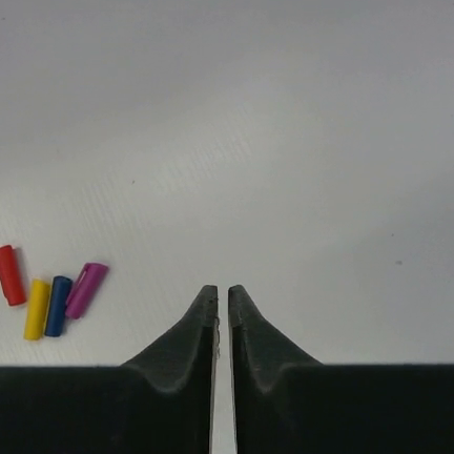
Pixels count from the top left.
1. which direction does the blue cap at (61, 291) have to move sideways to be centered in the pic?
right
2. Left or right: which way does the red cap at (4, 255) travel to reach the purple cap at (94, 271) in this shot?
right
